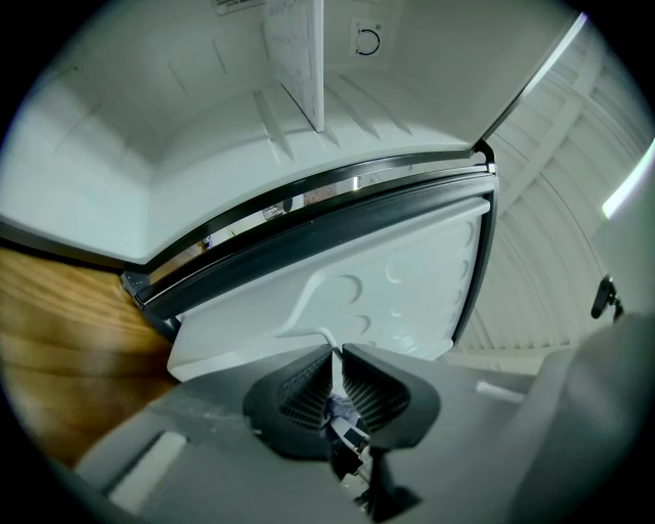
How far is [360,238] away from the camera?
11.9 cm

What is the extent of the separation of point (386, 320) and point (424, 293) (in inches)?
2.58

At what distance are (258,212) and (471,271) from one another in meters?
0.309

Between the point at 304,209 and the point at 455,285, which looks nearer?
the point at 304,209

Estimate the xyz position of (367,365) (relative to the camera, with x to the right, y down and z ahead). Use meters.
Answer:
(0.018, 0.055, 0.075)

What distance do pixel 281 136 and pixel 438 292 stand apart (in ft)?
0.897

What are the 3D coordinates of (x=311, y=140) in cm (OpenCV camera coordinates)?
(-1.9, -10.6, 10.9)

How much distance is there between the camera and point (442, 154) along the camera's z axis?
131 mm

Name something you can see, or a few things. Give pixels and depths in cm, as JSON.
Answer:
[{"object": "door liner", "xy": [409, 277], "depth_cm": 17.3}]

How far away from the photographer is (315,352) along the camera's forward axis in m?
0.092

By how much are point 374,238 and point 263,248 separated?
0.276 ft

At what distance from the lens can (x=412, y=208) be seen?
0.116 m

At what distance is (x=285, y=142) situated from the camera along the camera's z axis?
107 mm

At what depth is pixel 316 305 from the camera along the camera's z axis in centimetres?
15.4

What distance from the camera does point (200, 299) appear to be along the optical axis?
4.09 inches

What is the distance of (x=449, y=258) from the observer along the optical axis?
0.180 meters

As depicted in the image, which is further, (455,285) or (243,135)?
(455,285)

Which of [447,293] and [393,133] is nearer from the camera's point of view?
[393,133]
